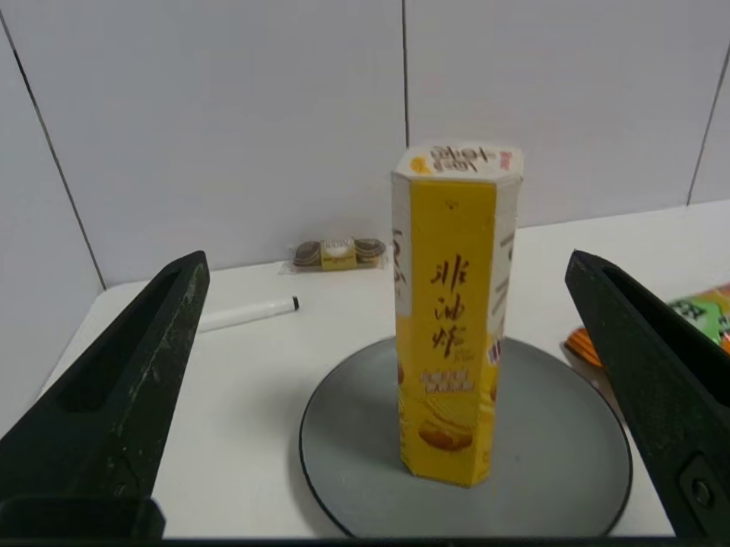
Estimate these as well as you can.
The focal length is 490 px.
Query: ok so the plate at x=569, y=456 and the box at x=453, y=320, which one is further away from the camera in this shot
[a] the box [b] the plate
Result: [b] the plate
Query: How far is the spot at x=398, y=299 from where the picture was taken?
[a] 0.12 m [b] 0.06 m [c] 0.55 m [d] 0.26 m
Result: [d] 0.26 m
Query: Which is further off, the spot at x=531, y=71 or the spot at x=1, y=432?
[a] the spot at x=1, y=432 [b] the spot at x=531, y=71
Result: [b] the spot at x=531, y=71
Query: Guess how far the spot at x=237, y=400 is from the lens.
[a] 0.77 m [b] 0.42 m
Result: [b] 0.42 m
